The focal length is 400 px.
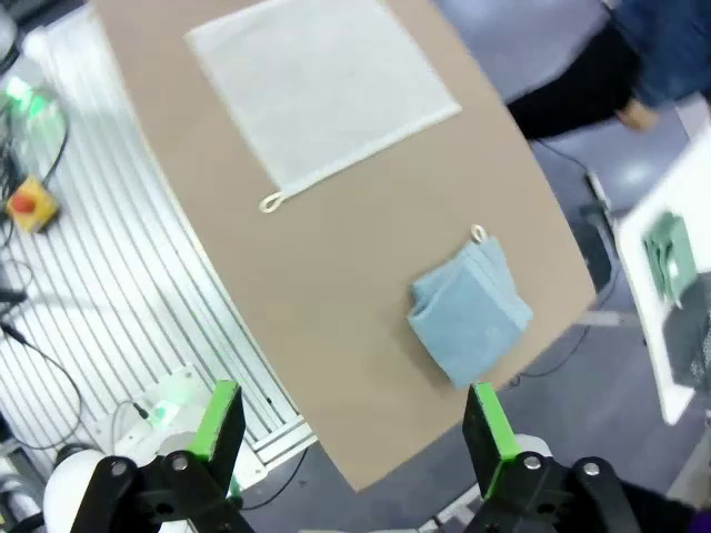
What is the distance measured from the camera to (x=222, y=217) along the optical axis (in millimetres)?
538

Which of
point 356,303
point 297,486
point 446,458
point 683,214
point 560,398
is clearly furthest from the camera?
point 560,398

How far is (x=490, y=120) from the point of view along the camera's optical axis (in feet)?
2.21

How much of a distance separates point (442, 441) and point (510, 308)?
3.763 feet

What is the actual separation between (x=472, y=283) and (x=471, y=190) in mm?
159

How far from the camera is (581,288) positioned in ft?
2.33

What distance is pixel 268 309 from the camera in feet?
1.80

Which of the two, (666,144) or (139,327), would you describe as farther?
(666,144)

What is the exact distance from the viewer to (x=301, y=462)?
1414 mm

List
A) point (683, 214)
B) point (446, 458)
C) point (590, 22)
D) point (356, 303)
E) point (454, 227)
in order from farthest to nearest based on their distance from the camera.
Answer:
point (590, 22), point (446, 458), point (683, 214), point (454, 227), point (356, 303)

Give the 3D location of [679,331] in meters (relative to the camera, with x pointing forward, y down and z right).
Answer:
(0.738, 0.135, 0.776)

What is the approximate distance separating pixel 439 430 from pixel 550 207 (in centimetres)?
45.7

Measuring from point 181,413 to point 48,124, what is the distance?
1.995 feet

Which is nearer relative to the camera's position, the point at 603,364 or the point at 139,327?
the point at 139,327

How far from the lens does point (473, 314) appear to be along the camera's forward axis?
2.006 feet

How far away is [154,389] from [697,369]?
1184 millimetres

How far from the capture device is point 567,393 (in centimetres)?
175.6

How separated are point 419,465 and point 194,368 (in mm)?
1228

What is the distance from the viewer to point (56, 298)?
1.887ft

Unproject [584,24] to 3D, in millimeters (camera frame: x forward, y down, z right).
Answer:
(2067, -1732, 1577)

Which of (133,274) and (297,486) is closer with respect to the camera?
(133,274)

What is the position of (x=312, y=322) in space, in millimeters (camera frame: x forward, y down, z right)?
(564, 67, -62)

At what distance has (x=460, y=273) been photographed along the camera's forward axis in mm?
614
